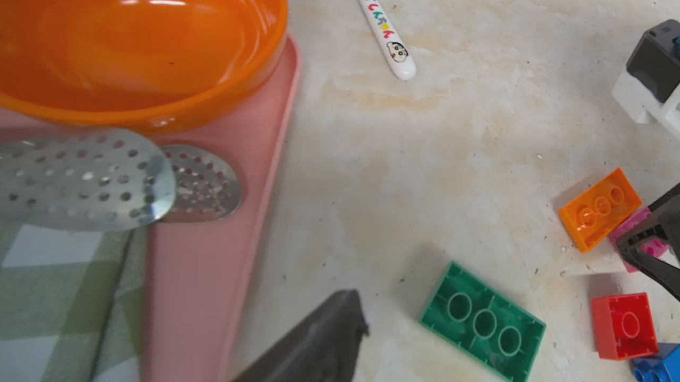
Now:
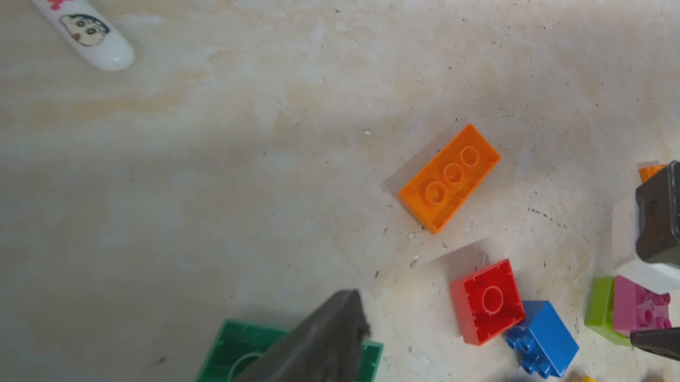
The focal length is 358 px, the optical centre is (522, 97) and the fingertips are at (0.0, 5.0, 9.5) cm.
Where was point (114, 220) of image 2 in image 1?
[391, 175]
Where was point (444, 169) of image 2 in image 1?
[596, 200]
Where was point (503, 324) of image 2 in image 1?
[637, 351]
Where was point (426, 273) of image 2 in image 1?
[572, 284]
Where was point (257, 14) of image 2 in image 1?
[480, 57]
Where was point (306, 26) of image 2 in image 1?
[508, 69]
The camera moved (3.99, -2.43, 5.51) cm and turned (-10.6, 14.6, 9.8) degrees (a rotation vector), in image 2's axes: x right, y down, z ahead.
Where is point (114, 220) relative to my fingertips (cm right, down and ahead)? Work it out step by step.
Match in image 1: (391, 175)
Lens distortion: small
With the camera's turn undone = (391, 175) rotated by (10.6, -14.6, -9.8) degrees = (293, 145)
Parallax in x = 293 - 114 = 179 px
Pixels from centre = 293 - 522 = -229 px
Depth = (focal length × move right - pixels from centre × move ahead) / parallax = (358 × 3.99 - (-229) × 5.51) / 179 = (1428.42 - (-1261.79)) / 179 = 2690.21 / 179 = 15.0 cm
Right of the camera ≈ -17.2 cm
Down from the camera ≈ 4.8 cm
From the fingertips = (right, down, depth) - fingertips = (-17.2, 4.8, 15.0) - (0.0, 5.0, 9.5) = (-17.2, -0.2, 5.5) cm
Would closing now pinch that exact spot? no
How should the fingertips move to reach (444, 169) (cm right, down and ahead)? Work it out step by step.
Match in image 1: (596, 200)
Lens distortion: small
With the camera's turn undone = (596, 200) rotated by (10.6, -14.6, -9.8) degrees = (513, 124)
Parallax in x = 513 - 444 = 69 px
Pixels from centre = 513 - 522 = -9 px
Depth = (focal length × move right - pixels from centre × move ahead) / parallax = (358 × 3.99 - (-9) × 5.51) / 69 = (1428.42 - (-49.59)) / 69 = 1478.01 / 69 = 21.4 cm
Right of the camera ≈ -4.7 cm
Down from the camera ≈ 4.0 cm
From the fingertips = (right, down, depth) - fingertips = (-4.7, 4.0, 21.4) - (0.0, 5.0, 9.5) = (-4.7, -1.0, 11.9) cm
Would closing now pinch that exact spot? no
